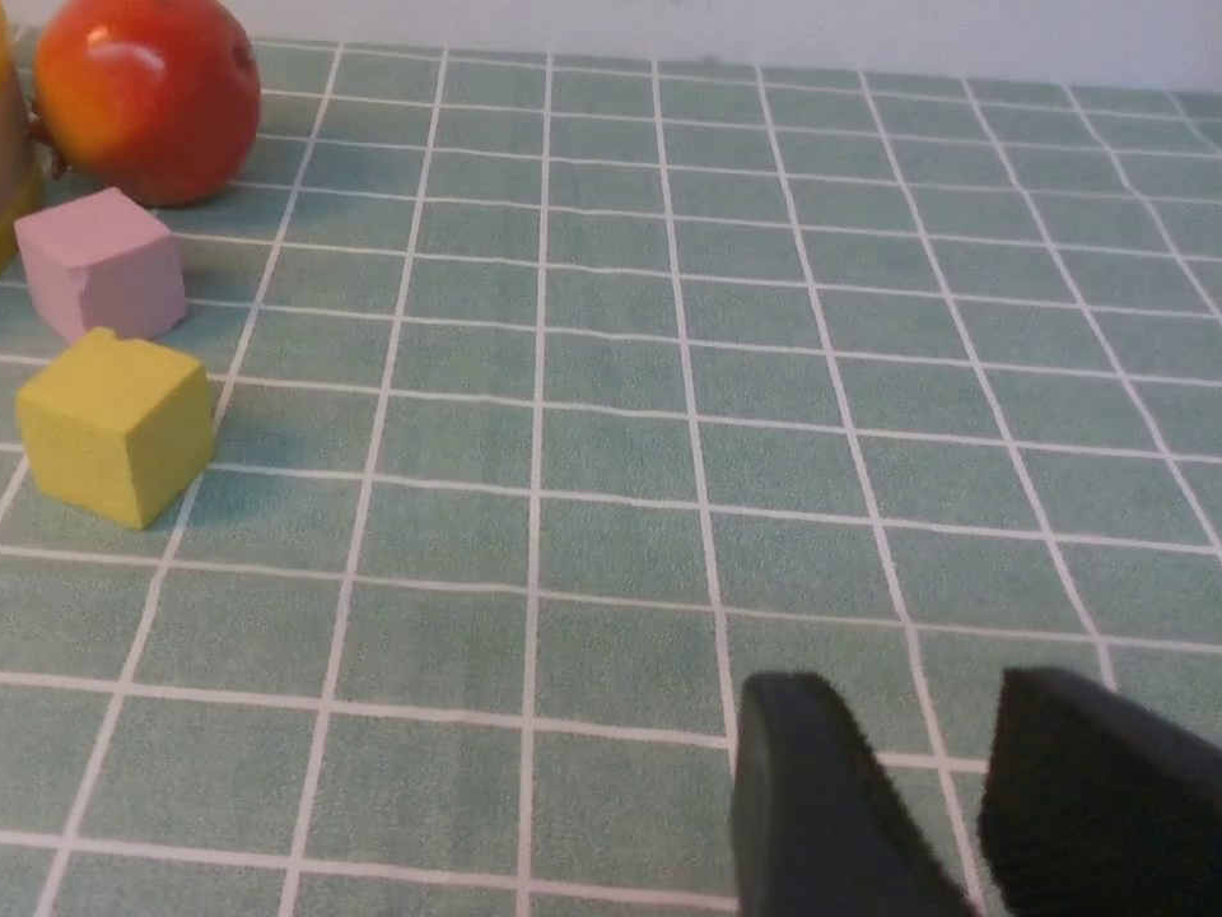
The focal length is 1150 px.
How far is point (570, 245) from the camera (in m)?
0.427
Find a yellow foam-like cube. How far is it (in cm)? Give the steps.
Pixel: (115, 424)
Endpoints: (21, 387), (207, 460)
Apparent size = √((207 − 21)² + (460 − 387)²) = 200 px
Actual size ≈ 5.3 cm
Depth = focal length × actual size / apparent size = 1150 × 5.3 / 200 = 30.5 cm
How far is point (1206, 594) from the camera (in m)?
0.311
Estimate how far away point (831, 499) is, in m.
0.333
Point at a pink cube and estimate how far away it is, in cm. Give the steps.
Pixel: (98, 246)
Endpoints: (29, 290), (178, 251)
Apparent size = √((178 − 29)² + (290 − 251)²) = 154 px
Actual size ≈ 5.0 cm
Depth = focal length × actual size / apparent size = 1150 × 5.0 / 154 = 37.3 cm
